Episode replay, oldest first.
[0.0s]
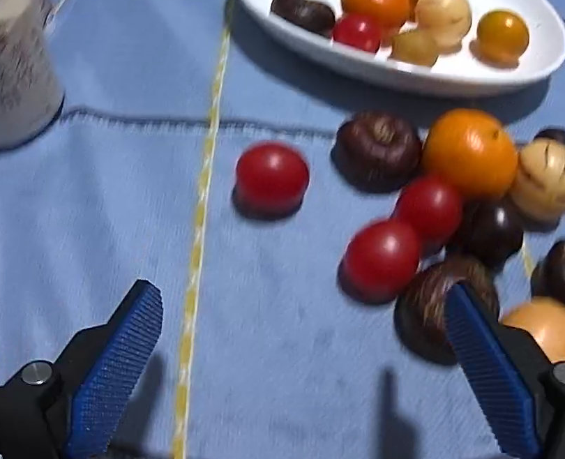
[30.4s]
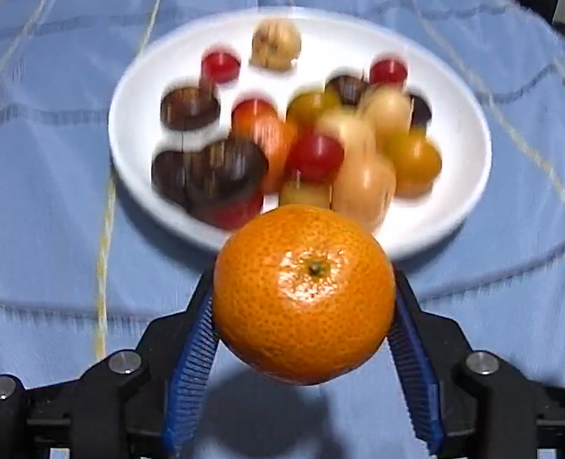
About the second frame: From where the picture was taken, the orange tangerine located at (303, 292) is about 9.1 centimeters away.
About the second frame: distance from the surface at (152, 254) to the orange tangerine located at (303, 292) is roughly 16.2 centimeters
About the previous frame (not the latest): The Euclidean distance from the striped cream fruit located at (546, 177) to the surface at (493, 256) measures 4.9 centimeters.
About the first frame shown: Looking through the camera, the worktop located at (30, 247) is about 17.9 centimeters away.
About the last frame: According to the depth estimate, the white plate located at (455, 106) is 29.5 centimeters from the camera.
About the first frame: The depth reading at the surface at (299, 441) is 14.5 centimeters.
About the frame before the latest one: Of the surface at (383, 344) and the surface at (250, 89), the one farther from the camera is the surface at (250, 89).
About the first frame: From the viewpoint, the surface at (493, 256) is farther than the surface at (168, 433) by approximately 2.5 centimeters.
